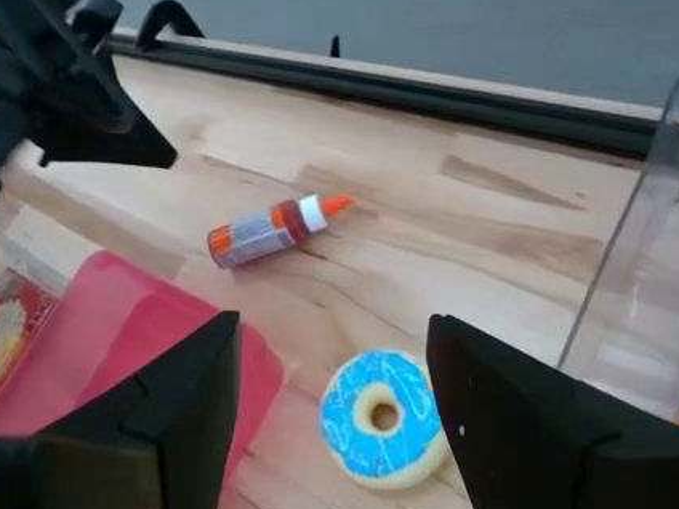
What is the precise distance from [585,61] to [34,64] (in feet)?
4.948

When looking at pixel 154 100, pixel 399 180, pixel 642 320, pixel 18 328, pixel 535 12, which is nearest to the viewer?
pixel 642 320

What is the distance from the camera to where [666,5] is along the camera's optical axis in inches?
56.95

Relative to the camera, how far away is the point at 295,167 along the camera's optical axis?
1.529 ft

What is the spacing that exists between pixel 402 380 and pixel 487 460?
0.243 metres

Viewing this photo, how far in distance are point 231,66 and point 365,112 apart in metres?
0.177

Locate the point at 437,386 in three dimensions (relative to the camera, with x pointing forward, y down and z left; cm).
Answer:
(10.3, 2.5, -1.9)

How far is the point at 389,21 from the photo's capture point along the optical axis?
1.800 m

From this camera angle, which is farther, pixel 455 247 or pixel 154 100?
pixel 154 100

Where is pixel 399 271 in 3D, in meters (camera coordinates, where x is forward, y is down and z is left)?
(0.389, 0.012, -0.043)

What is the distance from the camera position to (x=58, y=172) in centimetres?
58.6

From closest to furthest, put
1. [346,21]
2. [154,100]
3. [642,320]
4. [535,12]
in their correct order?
1. [642,320]
2. [154,100]
3. [535,12]
4. [346,21]

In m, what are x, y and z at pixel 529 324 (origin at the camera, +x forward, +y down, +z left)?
(0.344, 0.044, -0.120)

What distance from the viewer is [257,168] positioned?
0.482 metres

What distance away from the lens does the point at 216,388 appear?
0.081m

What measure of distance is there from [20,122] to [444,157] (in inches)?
11.79

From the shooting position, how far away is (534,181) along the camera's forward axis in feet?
1.270

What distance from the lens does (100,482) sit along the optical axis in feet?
0.138

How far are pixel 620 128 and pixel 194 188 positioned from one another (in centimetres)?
35.6

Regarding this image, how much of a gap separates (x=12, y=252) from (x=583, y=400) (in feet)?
2.051

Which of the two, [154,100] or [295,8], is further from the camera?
[295,8]

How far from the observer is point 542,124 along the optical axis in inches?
15.46
